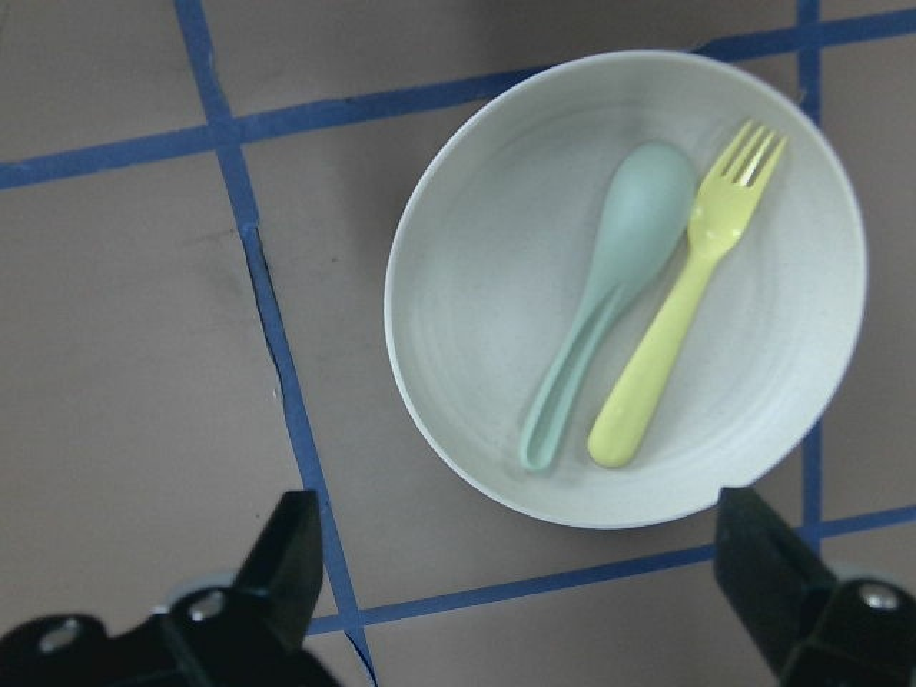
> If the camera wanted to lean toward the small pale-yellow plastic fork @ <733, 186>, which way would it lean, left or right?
right
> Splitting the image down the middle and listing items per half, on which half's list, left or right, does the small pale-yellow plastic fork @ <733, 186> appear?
right
